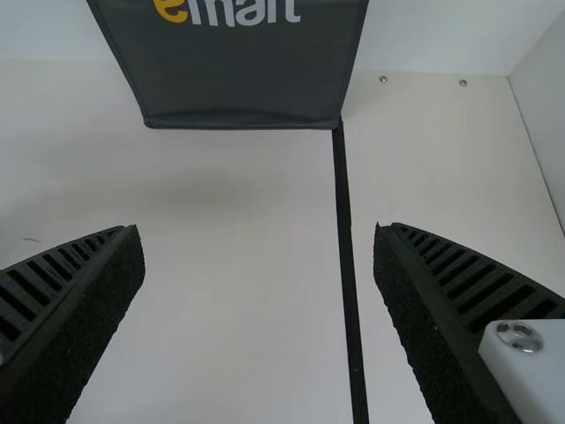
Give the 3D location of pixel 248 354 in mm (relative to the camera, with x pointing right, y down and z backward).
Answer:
(-40, 164, -398)

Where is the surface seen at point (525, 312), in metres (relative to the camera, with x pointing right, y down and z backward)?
(0.050, 0.021, -0.071)

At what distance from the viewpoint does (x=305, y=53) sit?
406 mm

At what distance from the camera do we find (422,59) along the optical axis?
1.906 feet

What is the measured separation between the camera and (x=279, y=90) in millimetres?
461

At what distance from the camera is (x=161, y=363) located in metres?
0.39

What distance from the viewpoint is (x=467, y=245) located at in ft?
1.54

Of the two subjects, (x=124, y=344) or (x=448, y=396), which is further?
(x=124, y=344)

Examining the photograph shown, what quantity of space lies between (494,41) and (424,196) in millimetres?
288

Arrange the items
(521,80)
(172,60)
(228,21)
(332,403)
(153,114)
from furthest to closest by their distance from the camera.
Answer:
(521,80), (153,114), (172,60), (332,403), (228,21)

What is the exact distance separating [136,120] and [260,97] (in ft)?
0.67

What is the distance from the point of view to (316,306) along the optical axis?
42.5cm

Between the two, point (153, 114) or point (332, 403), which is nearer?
point (332, 403)

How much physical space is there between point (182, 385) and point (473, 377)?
388 mm

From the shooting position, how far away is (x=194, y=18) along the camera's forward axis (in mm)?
353

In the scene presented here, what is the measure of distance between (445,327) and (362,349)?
367 millimetres

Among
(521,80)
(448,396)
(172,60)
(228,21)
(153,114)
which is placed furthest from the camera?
(521,80)

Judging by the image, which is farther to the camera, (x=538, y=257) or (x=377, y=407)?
(x=538, y=257)

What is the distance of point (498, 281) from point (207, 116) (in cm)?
48.4

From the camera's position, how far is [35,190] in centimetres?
47.4

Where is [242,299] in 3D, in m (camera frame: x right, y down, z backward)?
(-0.050, 0.108, -0.424)

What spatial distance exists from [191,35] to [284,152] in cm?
20.4

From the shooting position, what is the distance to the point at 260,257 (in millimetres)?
448
